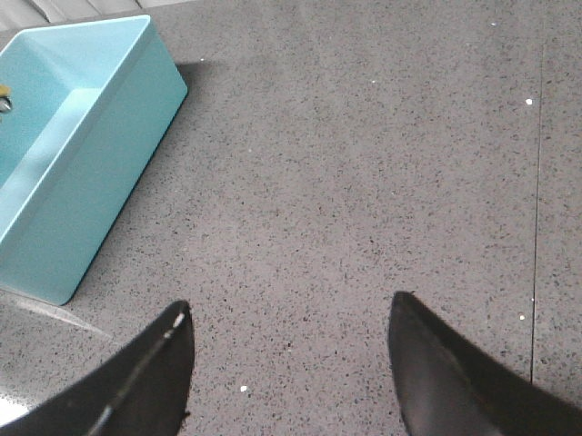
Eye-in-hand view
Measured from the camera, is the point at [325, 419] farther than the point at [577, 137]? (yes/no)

No.

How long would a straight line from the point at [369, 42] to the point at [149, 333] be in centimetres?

48.5 cm.

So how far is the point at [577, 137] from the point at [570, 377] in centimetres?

19.1 cm.

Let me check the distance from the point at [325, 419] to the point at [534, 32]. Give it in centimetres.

40.1 cm.

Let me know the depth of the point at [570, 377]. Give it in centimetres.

27.7 cm.

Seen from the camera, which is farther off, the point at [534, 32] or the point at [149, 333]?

The point at [534, 32].

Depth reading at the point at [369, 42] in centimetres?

51.1 cm.

